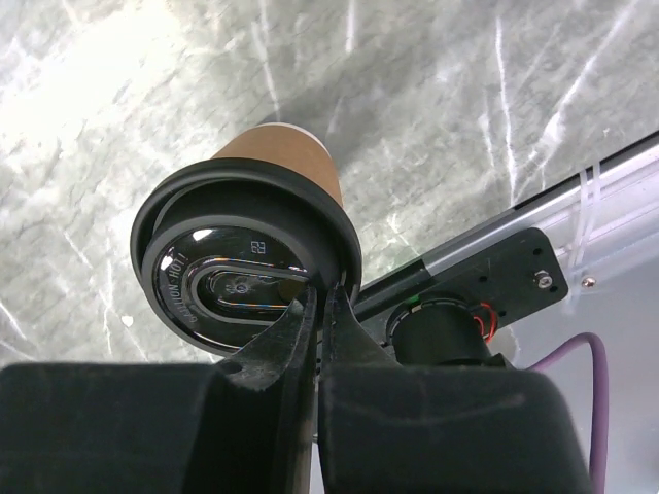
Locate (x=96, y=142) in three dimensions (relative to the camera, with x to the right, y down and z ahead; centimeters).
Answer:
(-13.7, -5.8, 22.8)

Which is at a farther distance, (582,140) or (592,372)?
(592,372)

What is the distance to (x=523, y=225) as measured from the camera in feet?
0.903

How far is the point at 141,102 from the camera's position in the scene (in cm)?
21.8

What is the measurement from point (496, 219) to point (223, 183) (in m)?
0.199

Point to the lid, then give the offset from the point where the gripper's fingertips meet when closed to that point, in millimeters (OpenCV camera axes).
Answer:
[237, 279], offset (-33, -5, 6)

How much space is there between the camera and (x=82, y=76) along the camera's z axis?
0.688ft

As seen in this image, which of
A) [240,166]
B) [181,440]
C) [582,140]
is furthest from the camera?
[582,140]

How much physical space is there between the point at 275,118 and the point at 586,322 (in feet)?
0.957

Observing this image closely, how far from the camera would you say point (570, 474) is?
0.029 m

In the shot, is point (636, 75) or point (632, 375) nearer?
point (636, 75)

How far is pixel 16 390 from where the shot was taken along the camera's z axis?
1.30 inches

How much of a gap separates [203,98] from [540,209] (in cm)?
22.1

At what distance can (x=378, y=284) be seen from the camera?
29.7 cm

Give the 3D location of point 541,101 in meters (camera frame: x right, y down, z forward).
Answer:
(0.117, -0.083, 0.231)

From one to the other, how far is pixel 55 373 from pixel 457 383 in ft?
0.111

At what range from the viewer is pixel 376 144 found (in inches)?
9.41

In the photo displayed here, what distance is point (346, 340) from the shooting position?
92 millimetres
